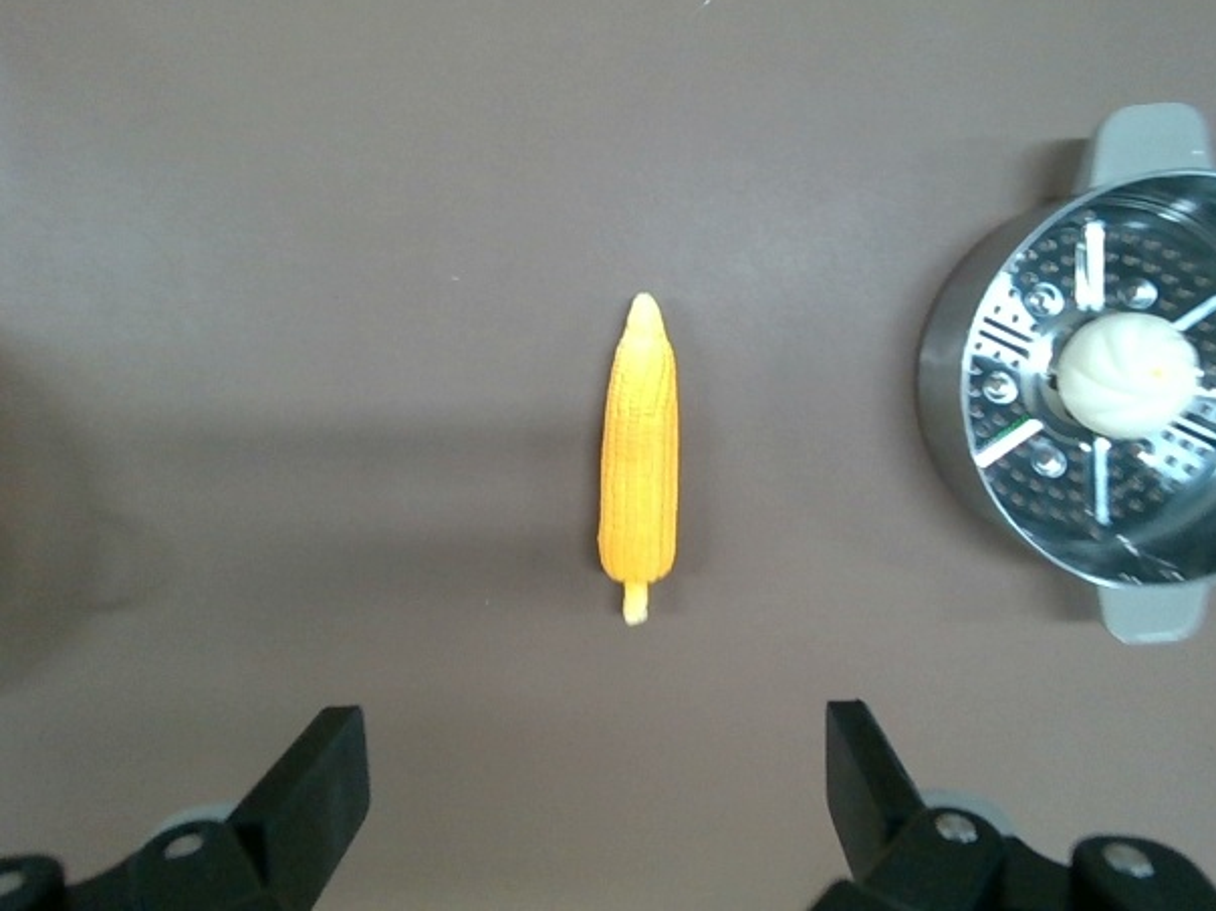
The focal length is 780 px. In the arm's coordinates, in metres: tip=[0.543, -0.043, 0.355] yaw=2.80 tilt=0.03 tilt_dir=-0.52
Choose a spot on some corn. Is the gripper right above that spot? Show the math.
Corn: at (638, 448)
Where the gripper would land: (640, 473)
Gap right in the image: about -0.001 m
Gap up in the image: about 0.015 m
Image right, in the arm's axes = (cos(yaw), sin(yaw)) = (cos(2.80), sin(2.80)) = (-0.942, 0.335)
Image up, in the arm's axes = (-sin(yaw), cos(yaw)) = (-0.335, -0.942)
Move = gap right * image right + gap up * image up = -0.001 * (-0.942, 0.335) + 0.015 * (-0.335, -0.942) = (-0.004, -0.014) m
Target = tip + move = (0.543, -0.043) + (-0.004, -0.014) = (0.539, -0.057) m
Length of the move = sqrt((-0.004)^2 + (-0.014)^2) = 0.015 m
Lined up (within 0.02 m)? 0.015 < 0.02, so yes
